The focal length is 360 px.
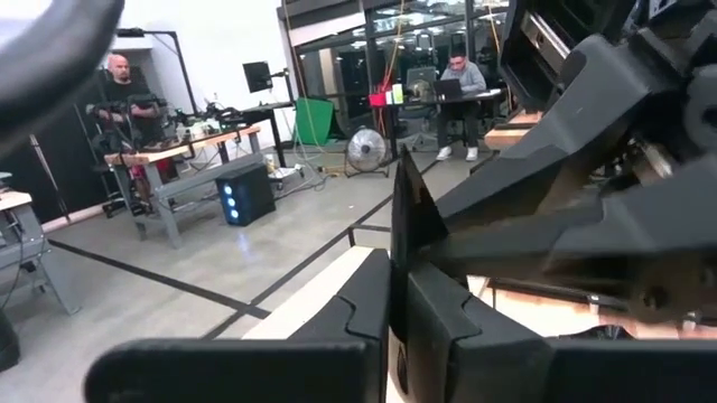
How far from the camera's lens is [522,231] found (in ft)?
0.340

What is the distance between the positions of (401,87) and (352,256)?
4.231 metres

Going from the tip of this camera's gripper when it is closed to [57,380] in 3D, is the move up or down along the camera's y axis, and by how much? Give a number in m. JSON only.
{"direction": "down", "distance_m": 0.896}

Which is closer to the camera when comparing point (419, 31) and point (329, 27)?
point (419, 31)

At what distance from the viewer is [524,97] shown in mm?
164

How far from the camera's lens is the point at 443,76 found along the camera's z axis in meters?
4.236

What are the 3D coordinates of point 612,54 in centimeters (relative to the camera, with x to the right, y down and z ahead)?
(7.7, -4.6, 10.9)

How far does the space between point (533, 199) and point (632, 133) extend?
0.035 meters

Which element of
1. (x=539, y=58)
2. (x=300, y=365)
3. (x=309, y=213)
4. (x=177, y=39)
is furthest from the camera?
(x=177, y=39)

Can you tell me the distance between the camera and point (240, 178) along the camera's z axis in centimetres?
347.2

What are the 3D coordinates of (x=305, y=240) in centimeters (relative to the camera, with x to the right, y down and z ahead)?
(-47.1, 29.9, 309.8)

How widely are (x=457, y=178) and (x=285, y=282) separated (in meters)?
2.225

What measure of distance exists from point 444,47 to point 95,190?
189.69 inches

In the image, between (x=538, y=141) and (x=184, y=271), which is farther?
(x=184, y=271)

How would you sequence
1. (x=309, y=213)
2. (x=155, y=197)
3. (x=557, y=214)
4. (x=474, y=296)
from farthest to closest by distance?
(x=309, y=213) > (x=155, y=197) > (x=557, y=214) > (x=474, y=296)

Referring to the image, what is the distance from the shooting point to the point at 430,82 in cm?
444.8

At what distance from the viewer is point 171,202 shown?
339.6 centimetres

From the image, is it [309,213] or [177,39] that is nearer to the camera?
[309,213]

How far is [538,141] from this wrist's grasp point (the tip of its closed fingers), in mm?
62

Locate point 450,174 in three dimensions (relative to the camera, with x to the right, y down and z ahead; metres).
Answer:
(0.998, -0.342, 4.009)

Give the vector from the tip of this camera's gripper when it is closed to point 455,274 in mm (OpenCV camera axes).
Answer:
(19, 2, 2)

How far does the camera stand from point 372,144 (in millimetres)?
4565

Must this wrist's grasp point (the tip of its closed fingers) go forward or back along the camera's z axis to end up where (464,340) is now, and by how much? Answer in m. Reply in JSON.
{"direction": "back", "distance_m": 0.052}

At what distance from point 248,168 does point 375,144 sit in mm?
1656

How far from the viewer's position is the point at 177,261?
9.950ft

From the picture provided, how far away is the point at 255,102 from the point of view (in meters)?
4.850

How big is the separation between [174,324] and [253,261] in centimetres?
76.8
